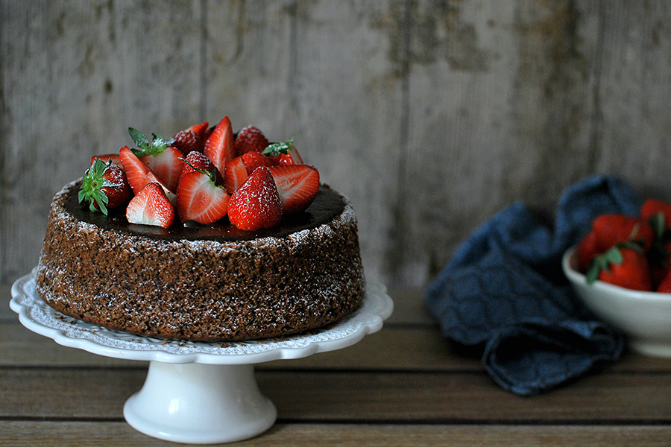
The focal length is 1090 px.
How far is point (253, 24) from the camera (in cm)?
95.8
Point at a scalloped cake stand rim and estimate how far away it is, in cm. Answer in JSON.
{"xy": [194, 349], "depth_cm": 64.4}
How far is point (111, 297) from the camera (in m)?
0.66
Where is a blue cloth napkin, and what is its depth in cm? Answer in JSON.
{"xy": [529, 292], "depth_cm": 90.6}
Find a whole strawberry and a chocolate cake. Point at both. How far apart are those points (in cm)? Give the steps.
Whole strawberry: pixel (256, 202), depth ≈ 66.4 cm
Chocolate cake: pixel (201, 273), depth ≈ 65.3 cm
Difference in the image plane ≈ 5.3 cm
Depth difference = 66.4 - 65.3 = 1.1 cm
Straight-line distance = √(difference in the image plane² + depth difference²) = √(5.3² + 1.1²) = 5.4 cm
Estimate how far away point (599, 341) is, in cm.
85.3
